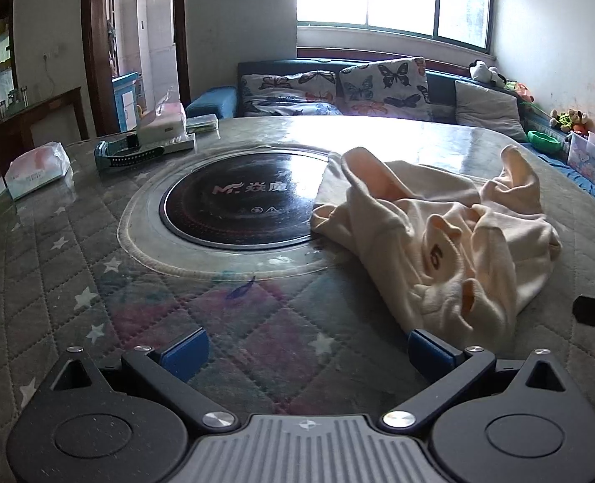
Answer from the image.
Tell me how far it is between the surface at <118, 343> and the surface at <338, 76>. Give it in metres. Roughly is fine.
2.1
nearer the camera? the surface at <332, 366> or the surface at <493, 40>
surface at <332, 366>
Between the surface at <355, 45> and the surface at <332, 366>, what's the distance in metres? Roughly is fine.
2.8
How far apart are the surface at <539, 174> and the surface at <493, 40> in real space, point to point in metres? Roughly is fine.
3.0
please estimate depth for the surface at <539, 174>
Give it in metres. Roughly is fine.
0.5
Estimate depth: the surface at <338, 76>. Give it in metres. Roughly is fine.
1.8
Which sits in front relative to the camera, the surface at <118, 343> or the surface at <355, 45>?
surface at <118, 343>
